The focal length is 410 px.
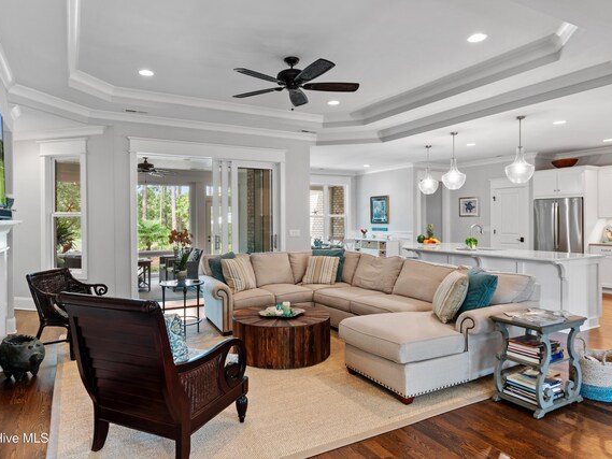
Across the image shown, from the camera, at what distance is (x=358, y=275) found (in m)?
5.15

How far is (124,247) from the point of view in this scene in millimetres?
5425

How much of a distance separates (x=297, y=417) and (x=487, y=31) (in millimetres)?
3363

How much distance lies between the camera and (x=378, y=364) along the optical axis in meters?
3.02

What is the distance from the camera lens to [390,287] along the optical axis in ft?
15.3

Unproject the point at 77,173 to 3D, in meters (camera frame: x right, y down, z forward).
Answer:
(-3.34, -0.82, 5.85)

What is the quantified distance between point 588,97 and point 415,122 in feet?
7.15

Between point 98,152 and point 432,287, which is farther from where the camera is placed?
point 98,152

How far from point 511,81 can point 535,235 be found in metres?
4.81

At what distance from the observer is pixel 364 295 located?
452 cm

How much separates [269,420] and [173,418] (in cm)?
79

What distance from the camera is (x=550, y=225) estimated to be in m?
7.83

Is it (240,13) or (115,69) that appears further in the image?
(115,69)

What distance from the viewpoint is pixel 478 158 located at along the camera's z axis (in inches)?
348

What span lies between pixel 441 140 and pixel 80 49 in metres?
5.28

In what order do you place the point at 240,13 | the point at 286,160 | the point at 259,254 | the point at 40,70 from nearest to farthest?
the point at 240,13 → the point at 40,70 → the point at 259,254 → the point at 286,160

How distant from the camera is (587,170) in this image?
24.1 ft

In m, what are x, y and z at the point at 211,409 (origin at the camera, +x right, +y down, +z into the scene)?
(-0.52, 0.99, 2.22)

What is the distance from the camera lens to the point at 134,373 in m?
2.01

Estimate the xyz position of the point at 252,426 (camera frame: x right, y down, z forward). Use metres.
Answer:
(-0.34, 1.23, 2.53)

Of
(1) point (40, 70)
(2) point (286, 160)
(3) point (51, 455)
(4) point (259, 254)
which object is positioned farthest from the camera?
(2) point (286, 160)

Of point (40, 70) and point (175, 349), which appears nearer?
point (175, 349)

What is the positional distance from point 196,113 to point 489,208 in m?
6.61
